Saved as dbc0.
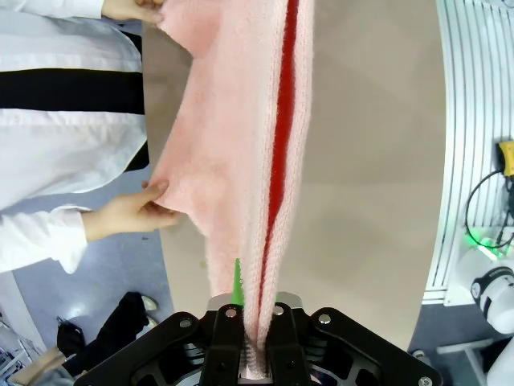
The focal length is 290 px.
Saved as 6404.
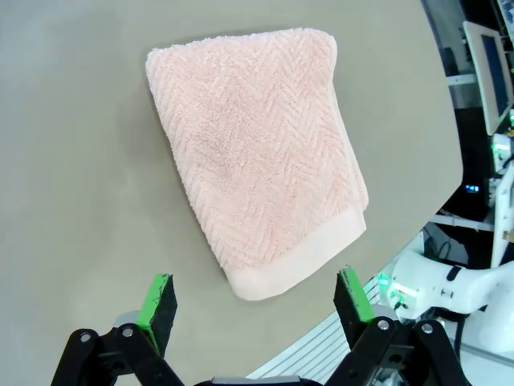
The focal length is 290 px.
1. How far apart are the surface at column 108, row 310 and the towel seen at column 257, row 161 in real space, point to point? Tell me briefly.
About 21.0 cm, straight-line.
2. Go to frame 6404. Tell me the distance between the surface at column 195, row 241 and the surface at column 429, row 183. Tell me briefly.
About 49.9 cm apart.
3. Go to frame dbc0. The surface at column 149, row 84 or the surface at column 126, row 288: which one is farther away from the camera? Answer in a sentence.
That would be the surface at column 126, row 288.
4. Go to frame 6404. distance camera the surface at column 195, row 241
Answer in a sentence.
The depth is 29.8 cm.
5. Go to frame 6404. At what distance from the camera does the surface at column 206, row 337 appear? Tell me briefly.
Roughly 31.2 cm from the viewpoint.
